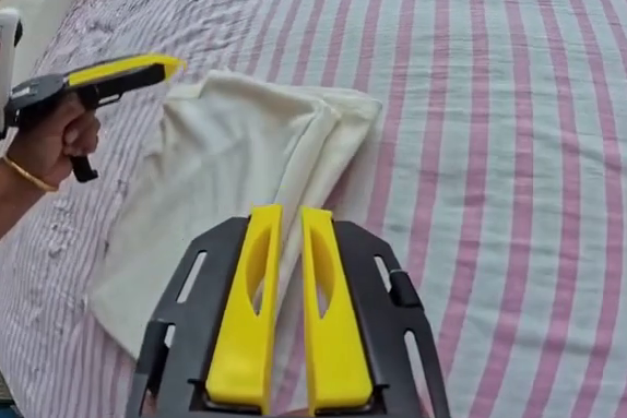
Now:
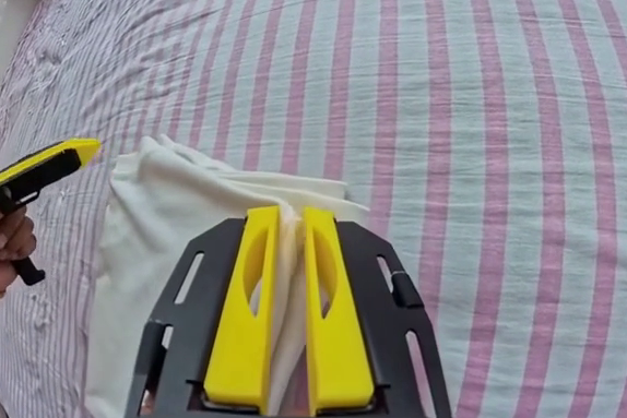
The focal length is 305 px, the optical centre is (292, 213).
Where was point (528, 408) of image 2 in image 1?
[518, 267]
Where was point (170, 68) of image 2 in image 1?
[231, 28]
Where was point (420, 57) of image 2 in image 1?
[428, 21]
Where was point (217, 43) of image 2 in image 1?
[275, 10]
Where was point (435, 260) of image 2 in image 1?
[433, 146]
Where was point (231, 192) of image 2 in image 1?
[282, 98]
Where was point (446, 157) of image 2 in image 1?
[443, 81]
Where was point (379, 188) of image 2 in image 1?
[393, 100]
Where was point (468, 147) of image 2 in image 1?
[459, 75]
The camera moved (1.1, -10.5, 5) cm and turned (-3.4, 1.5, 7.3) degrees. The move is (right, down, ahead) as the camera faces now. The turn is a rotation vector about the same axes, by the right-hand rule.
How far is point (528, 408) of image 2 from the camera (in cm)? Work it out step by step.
Match in image 1: (518, 267)
Lens distortion: too large to triangulate
Depth by eye ≈ 12.0 cm
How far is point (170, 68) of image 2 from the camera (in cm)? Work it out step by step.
Match in image 1: (231, 28)
Lens distortion: too large to triangulate
Depth by eye ≈ 31.9 cm
